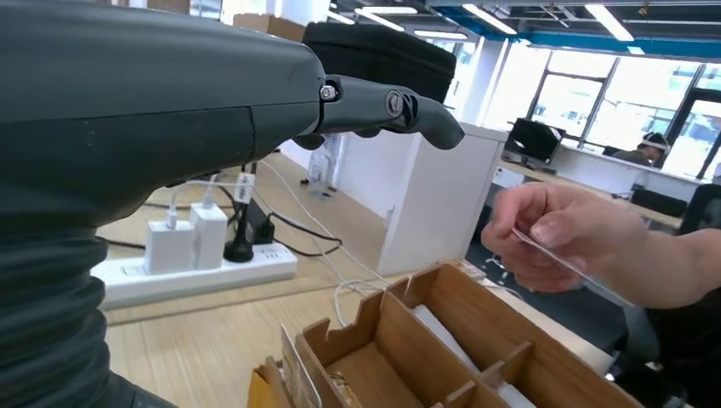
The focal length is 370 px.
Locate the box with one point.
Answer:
(443, 332)

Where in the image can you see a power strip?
(197, 281)

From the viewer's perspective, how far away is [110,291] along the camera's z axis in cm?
36.2

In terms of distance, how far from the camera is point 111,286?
0.361 meters
